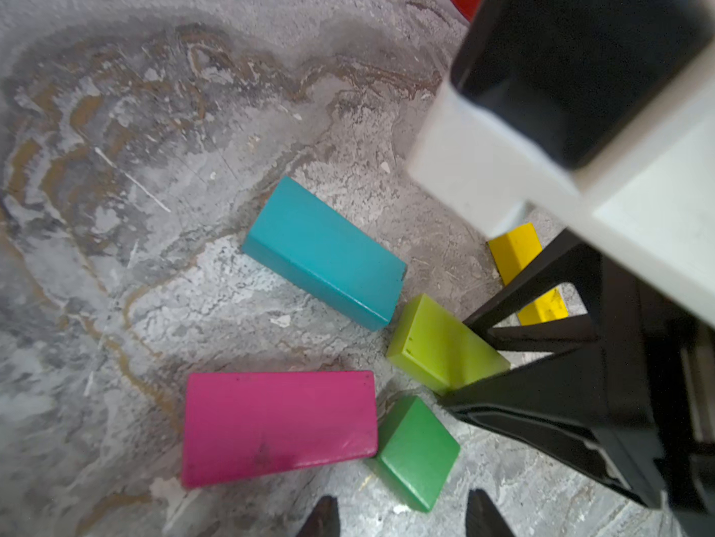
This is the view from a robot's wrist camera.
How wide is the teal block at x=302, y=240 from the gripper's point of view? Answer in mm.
Approximately 30 mm.
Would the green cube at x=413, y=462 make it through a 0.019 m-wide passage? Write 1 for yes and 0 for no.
0
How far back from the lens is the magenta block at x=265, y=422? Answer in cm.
Approximately 10.2 cm.
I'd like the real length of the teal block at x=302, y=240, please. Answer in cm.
Approximately 5.8 cm.
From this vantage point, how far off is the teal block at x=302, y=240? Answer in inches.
Approximately 4.8 in.
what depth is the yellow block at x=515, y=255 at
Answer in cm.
Approximately 19.4 cm.
